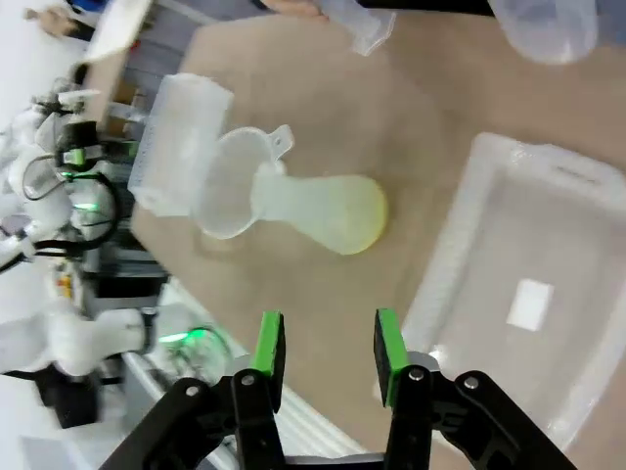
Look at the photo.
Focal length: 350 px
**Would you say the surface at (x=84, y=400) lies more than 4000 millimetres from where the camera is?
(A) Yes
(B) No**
(B) No

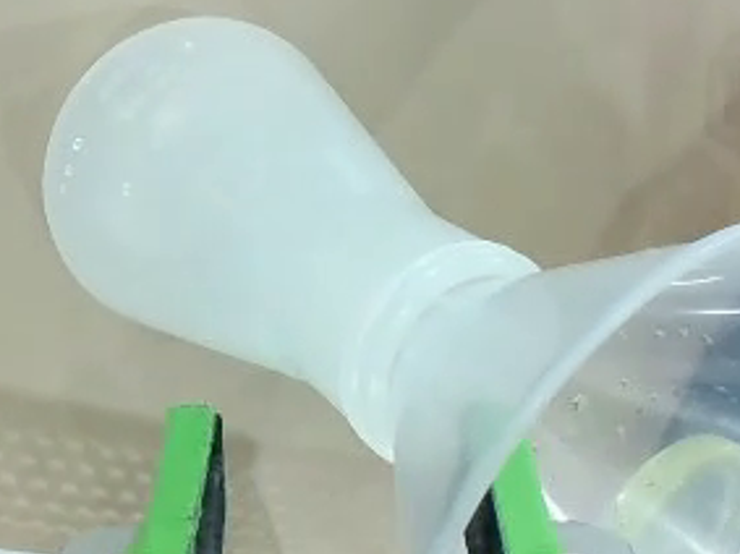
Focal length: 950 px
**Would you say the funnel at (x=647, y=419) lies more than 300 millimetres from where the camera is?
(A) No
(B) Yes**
(A) No

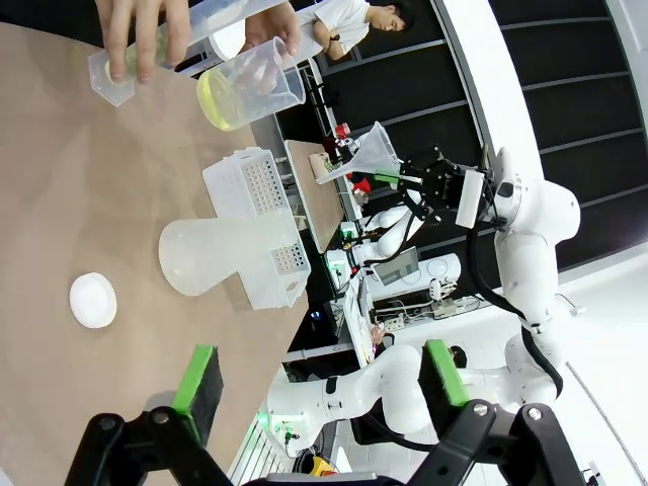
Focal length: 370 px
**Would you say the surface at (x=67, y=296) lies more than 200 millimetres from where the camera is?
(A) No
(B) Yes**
(B) Yes

